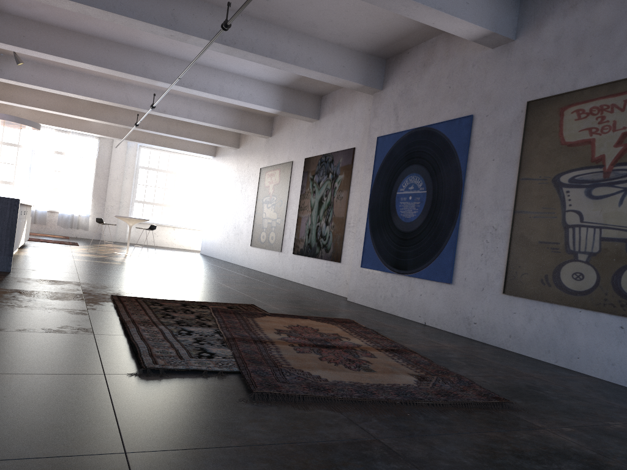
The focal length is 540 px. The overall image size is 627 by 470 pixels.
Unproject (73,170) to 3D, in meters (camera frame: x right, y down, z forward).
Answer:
(-9.49, -2.76, 19.58)

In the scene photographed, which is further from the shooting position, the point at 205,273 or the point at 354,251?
the point at 205,273

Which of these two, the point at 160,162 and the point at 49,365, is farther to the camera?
the point at 160,162

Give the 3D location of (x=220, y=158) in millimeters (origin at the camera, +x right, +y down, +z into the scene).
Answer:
(-3945, -3019, 18452)

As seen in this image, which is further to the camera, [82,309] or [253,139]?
[253,139]

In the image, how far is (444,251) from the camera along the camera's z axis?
6887 millimetres

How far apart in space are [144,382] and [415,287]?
16.1 ft

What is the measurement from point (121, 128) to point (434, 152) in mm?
13587

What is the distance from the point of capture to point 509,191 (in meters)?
6.03

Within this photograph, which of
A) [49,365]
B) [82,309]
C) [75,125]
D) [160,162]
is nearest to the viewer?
[49,365]

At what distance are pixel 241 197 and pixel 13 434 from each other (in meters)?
14.0

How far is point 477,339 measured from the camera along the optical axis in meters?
6.20

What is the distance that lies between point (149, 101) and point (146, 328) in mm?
9733

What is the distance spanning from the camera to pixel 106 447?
2.06 meters

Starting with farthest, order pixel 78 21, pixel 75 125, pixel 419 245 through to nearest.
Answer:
pixel 75 125 > pixel 78 21 > pixel 419 245

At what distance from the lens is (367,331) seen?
221 inches

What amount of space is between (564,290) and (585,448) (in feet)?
8.78

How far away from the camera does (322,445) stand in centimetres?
236

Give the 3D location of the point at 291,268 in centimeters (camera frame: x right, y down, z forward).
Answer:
(-100, 47, 1189)

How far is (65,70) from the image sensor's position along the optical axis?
11.8 meters

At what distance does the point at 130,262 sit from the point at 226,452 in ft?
32.7

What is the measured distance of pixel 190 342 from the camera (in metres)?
4.03

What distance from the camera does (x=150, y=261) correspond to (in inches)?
482
